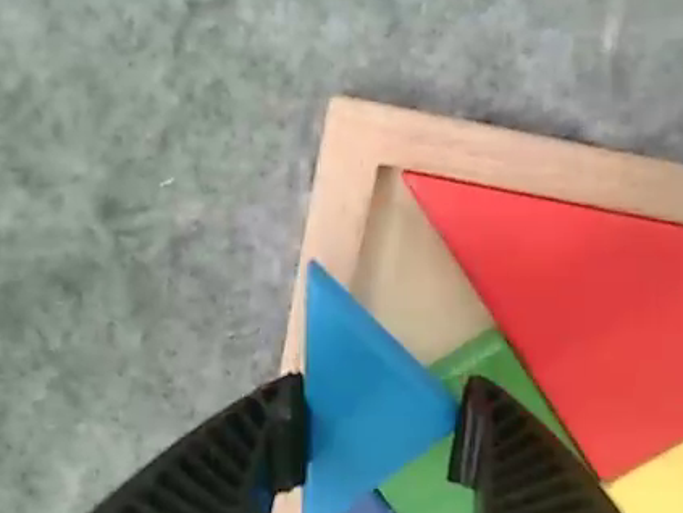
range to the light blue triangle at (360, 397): 12 cm
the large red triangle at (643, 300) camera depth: 13 cm
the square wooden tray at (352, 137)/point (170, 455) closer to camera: point (170, 455)
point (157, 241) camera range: 14 cm
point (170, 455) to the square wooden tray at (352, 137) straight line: 6 cm
